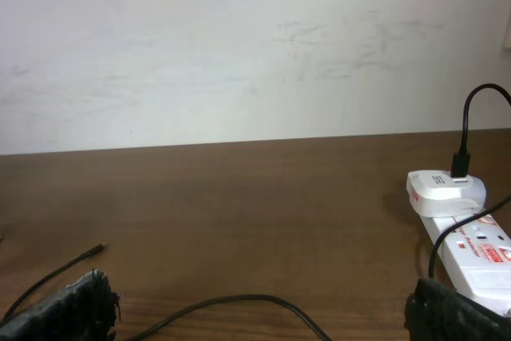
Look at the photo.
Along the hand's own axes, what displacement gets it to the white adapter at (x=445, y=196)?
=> right: 0.188 m; down: 0.086 m; forward: 0.218 m
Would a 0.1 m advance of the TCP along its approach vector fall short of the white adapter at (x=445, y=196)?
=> yes
